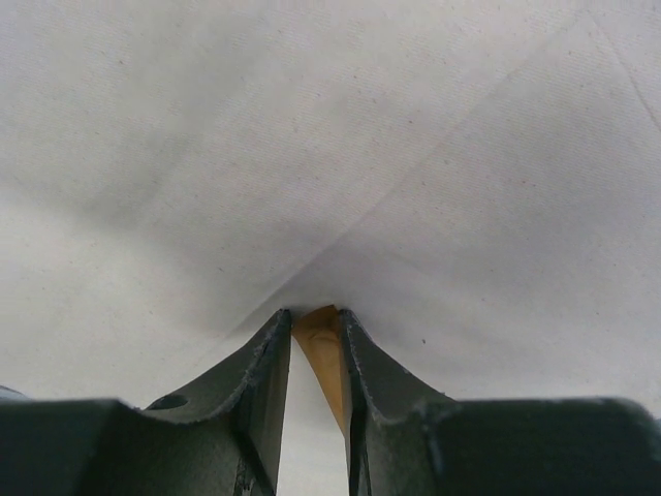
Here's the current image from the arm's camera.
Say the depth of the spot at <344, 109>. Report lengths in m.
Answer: about 0.11 m
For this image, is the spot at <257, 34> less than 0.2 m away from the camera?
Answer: yep
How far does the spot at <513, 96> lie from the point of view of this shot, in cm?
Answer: about 11 cm
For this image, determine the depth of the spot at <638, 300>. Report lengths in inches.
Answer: about 6 in
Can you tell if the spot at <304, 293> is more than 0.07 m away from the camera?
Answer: yep
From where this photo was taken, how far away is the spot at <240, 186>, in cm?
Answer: about 12 cm
